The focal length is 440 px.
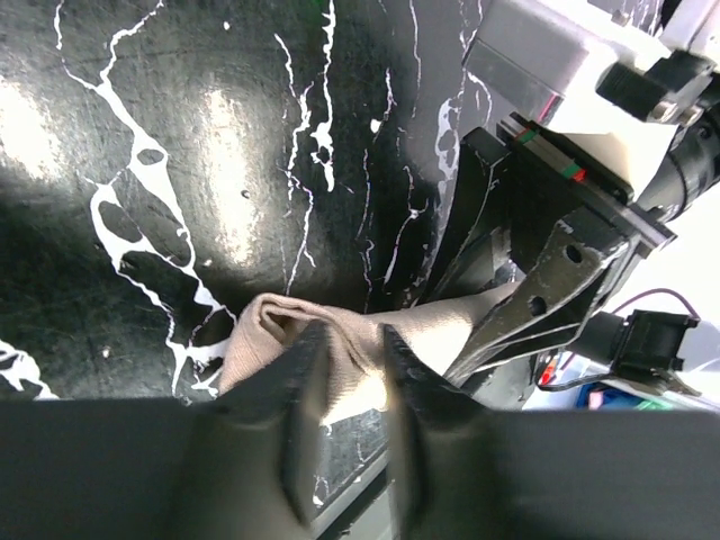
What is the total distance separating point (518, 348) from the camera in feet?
0.733

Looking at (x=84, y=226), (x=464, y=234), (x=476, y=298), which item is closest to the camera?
(x=84, y=226)

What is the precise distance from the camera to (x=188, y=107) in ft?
0.405

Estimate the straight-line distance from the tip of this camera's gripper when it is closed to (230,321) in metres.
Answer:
0.046

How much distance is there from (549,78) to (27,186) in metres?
0.131

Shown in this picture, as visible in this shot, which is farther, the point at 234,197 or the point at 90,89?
the point at 234,197

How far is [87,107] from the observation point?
105mm

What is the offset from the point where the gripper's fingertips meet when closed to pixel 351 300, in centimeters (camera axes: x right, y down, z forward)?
(-0.3, -0.7, 6.1)

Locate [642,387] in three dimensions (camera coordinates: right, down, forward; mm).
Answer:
(303, 122, 468)

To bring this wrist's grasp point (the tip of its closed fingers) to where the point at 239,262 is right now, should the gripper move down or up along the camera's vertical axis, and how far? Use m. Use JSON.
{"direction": "up", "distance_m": 0.023}

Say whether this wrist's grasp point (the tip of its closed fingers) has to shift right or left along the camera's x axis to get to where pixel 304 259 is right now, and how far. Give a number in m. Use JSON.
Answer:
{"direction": "left", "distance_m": 0.021}

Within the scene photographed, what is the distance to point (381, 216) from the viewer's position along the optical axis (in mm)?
208

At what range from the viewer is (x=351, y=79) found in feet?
0.552

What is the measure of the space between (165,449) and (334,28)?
6.26 inches

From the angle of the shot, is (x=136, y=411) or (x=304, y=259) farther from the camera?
(x=304, y=259)

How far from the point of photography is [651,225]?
15.2 centimetres

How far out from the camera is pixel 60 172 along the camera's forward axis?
0.342 ft

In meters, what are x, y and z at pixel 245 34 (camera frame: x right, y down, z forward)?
(-0.035, -0.072, 0.130)

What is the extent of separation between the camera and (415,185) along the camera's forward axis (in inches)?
8.76

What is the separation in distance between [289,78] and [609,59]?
3.73 inches

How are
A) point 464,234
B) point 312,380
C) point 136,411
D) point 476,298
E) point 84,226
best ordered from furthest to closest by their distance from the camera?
point 476,298
point 464,234
point 84,226
point 312,380
point 136,411

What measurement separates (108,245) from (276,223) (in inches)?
2.27

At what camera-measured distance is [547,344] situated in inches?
8.63

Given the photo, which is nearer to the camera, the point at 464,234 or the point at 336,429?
the point at 464,234

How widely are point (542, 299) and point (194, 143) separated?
145 millimetres

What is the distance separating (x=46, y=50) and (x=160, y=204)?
0.142ft

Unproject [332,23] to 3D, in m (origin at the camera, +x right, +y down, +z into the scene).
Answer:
(-0.010, -0.088, 0.153)
